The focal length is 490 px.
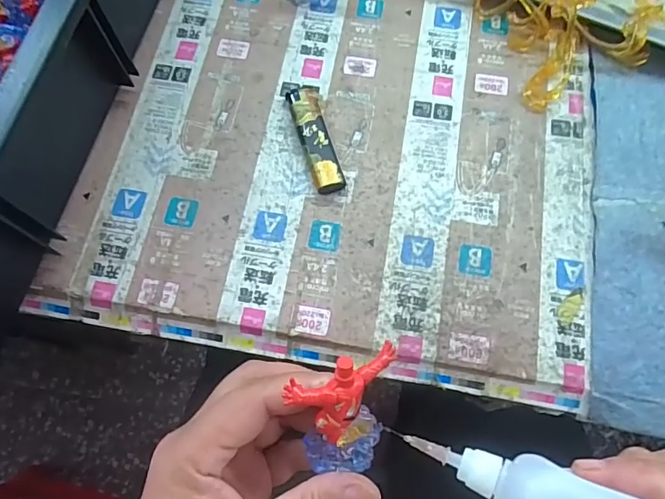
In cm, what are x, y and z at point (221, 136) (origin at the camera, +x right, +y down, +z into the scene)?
(-7.7, -7.9, 34.1)

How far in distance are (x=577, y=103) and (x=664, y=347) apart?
0.565ft

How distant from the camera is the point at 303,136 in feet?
1.072

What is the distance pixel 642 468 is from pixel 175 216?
0.278m

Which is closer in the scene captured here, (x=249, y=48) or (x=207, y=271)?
(x=207, y=271)

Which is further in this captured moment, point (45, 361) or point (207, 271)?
point (45, 361)

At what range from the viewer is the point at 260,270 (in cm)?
30.7

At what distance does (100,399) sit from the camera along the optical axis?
0.963 m

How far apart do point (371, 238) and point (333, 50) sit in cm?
15.2

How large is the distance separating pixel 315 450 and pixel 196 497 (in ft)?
0.173

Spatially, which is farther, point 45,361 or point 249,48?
point 45,361

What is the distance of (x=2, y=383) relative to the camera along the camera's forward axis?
0.967 meters

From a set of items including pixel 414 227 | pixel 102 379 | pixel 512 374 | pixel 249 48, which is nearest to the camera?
pixel 512 374

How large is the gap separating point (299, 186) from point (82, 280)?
149 millimetres

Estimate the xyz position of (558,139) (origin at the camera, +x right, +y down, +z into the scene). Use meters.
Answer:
(0.155, -0.075, 0.335)

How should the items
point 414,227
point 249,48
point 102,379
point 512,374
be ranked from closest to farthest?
point 512,374 → point 414,227 → point 249,48 → point 102,379

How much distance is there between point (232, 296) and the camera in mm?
302

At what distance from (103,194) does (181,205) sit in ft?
0.176

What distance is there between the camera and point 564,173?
32.7cm

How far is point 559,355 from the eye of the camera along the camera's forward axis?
287 millimetres

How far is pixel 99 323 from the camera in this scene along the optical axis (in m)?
0.309

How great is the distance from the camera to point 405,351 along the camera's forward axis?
0.290 meters

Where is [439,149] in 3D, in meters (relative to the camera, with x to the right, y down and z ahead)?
(0.074, -0.069, 0.335)
